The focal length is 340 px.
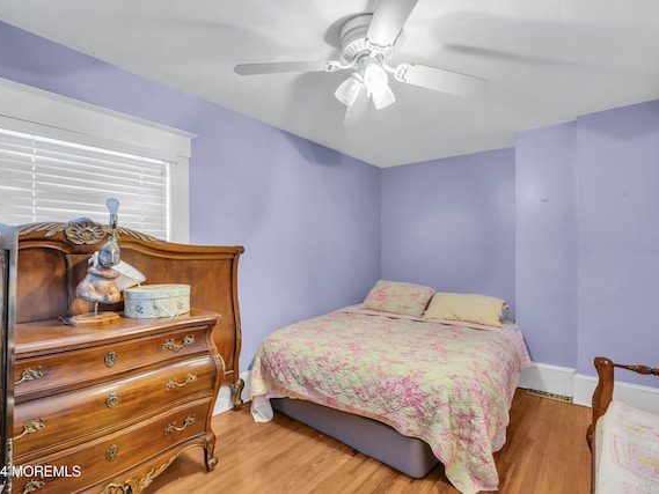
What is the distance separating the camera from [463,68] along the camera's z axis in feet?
6.46

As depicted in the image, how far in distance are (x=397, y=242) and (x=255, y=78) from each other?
268 cm

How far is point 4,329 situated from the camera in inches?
27.8

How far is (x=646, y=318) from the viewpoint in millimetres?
2431

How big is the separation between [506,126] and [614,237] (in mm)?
1212

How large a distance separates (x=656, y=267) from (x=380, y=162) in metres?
2.70

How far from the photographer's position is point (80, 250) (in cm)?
172

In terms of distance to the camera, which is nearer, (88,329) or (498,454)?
(88,329)

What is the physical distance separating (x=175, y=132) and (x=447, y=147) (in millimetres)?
2571

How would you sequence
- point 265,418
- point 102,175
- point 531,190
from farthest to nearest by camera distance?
point 531,190 > point 265,418 > point 102,175

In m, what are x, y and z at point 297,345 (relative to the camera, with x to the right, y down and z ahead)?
(-0.23, 0.69, 2.41)

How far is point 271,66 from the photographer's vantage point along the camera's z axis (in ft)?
5.06

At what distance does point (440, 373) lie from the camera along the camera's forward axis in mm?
1832

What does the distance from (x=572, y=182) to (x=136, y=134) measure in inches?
130

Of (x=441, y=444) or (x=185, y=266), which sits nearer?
(x=441, y=444)

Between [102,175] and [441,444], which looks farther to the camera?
[102,175]

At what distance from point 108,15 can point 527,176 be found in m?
3.17

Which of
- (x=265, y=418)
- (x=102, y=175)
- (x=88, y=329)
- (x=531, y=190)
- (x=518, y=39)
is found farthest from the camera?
(x=531, y=190)

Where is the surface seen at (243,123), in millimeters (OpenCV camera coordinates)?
(-682, -987, 2732)

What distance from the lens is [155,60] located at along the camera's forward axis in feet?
6.49

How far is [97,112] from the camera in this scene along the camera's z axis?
1951 millimetres

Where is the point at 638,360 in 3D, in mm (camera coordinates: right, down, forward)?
(2271, 834, 2461)

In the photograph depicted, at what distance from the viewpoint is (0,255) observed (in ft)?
2.26
